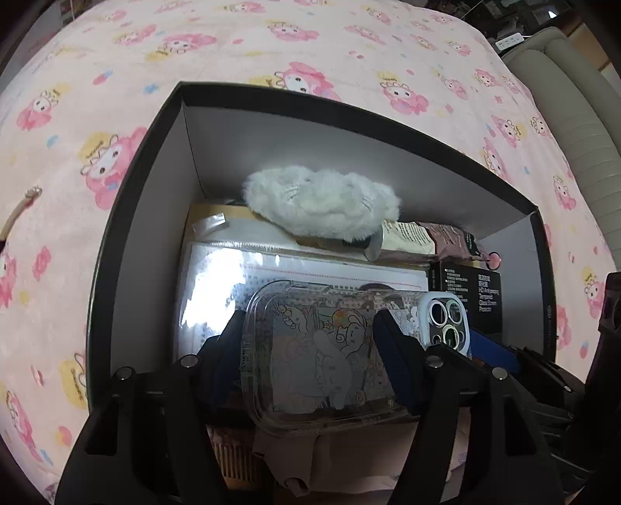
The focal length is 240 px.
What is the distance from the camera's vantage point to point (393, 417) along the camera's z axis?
9.8 centimetres

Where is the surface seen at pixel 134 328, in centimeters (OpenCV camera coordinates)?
(-7.5, 3.2, 8.0)

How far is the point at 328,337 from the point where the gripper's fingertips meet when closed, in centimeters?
2.2

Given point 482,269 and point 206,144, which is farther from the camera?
point 482,269

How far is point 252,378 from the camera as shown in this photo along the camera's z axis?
9.7 centimetres

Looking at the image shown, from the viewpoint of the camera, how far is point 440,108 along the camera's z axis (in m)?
0.283

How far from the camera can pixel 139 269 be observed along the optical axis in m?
0.084

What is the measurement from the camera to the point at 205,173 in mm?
149

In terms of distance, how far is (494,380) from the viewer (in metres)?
0.055

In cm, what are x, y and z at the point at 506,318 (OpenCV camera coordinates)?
(20.0, 6.5, 17.3)

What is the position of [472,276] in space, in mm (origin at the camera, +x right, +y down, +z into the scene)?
(144, 20, 173)

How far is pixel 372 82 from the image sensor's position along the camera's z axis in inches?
10.18

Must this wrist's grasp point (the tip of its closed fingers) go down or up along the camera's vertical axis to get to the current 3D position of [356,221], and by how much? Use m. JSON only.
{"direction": "up", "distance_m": 0.053}

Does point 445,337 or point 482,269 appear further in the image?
point 482,269

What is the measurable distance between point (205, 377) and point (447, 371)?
83 mm

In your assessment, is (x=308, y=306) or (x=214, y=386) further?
(x=308, y=306)

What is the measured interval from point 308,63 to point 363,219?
0.245 meters

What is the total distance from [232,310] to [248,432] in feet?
0.241

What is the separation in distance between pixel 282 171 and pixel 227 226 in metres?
0.050

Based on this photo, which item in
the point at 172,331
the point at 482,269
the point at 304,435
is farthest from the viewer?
the point at 482,269

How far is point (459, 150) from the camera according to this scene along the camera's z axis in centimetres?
26.3

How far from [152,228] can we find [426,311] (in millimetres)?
159

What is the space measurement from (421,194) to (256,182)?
0.118 m

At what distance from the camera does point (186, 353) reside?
4.59 inches

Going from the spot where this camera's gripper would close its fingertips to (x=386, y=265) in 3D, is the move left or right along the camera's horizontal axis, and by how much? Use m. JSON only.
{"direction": "right", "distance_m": 0.054}

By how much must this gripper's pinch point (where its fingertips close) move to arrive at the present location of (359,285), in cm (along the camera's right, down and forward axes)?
(3.3, -1.5, 1.7)

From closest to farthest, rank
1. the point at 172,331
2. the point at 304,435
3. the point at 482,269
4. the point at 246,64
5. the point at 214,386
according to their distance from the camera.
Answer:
1. the point at 214,386
2. the point at 304,435
3. the point at 172,331
4. the point at 482,269
5. the point at 246,64
